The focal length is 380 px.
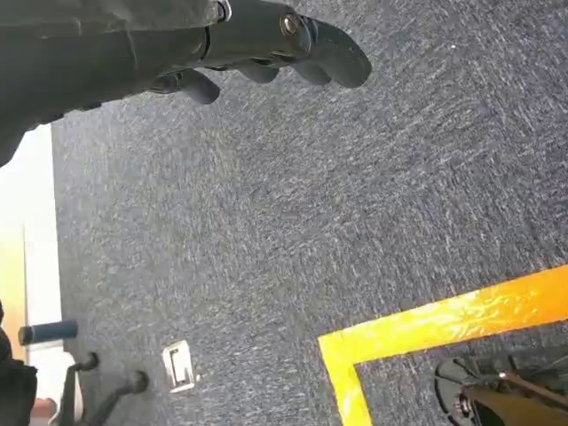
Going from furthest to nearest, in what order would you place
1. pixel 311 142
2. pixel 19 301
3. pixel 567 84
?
1. pixel 19 301
2. pixel 311 142
3. pixel 567 84

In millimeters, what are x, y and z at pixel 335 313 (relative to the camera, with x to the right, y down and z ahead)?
(82, 162, 613)

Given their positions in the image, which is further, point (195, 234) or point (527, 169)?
point (195, 234)

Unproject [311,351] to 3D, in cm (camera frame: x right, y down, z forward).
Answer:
(4.5, 23.2, 63.8)

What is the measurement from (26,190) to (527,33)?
1680 millimetres

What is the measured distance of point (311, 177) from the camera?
0.66 m

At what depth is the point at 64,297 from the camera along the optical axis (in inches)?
49.55

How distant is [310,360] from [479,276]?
306 millimetres

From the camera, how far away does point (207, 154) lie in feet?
2.76

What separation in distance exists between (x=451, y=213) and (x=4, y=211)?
160.0 centimetres

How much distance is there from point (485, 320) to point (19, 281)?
1.56 metres

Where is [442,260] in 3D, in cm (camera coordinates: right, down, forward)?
(21.4, 6.4, 51.7)

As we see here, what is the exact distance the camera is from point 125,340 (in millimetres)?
1002

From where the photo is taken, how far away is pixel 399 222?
55.8 centimetres

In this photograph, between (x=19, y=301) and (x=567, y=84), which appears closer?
(x=567, y=84)

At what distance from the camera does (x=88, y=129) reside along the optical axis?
49.04 inches

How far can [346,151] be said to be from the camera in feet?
2.05

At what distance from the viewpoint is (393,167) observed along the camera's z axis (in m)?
0.57

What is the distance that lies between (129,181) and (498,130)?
89.8 cm

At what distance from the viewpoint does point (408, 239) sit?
21.55 inches

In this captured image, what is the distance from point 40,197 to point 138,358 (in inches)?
36.48

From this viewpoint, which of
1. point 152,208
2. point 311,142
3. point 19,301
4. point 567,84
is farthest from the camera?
point 19,301
